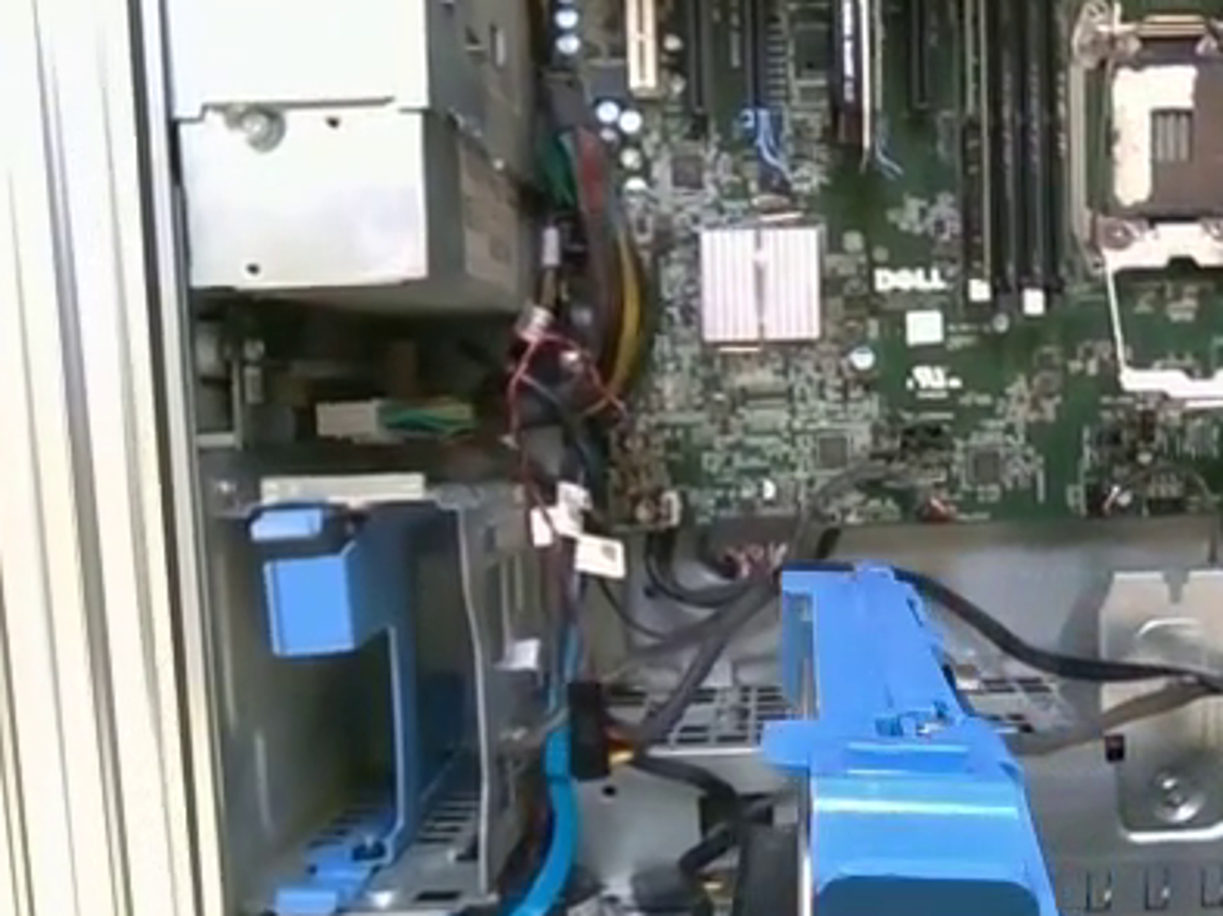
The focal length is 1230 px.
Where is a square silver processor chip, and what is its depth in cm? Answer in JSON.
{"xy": [758, 268], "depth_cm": 46.7}
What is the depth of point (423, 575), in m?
0.392
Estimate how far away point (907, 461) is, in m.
0.482
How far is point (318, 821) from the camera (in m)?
0.396
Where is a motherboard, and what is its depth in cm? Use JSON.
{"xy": [979, 63], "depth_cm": 46.5}
